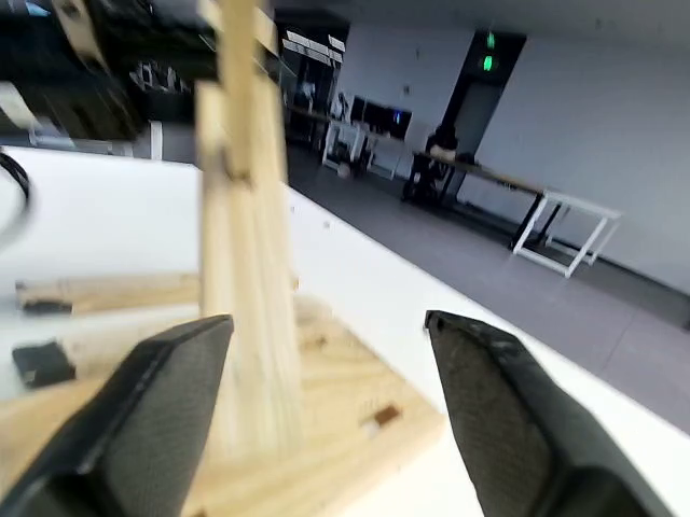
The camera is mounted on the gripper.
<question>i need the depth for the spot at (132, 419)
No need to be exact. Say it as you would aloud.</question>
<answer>six centimetres</answer>
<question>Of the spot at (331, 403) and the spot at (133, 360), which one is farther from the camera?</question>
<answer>the spot at (331, 403)</answer>
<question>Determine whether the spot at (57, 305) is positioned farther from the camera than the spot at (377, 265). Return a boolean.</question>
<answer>false</answer>
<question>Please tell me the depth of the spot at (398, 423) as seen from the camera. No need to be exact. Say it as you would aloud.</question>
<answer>twenty-four centimetres</answer>
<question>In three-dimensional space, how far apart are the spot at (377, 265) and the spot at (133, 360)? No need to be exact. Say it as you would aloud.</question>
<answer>forty-six centimetres</answer>
